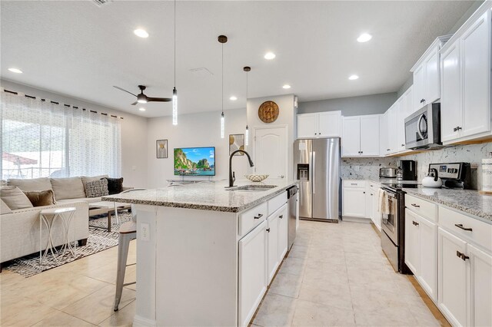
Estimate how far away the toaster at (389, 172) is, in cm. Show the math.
Opposite edges: (379, 172), (396, 172)
True size ≈ 35.0 cm
Apparent size = 396 − 379 = 17 px
Focal length ≈ 220 px
Distance from the camera = focal length × true size ÷ apparent size = 220 × 35.0 ÷ 17 = 452.9 cm
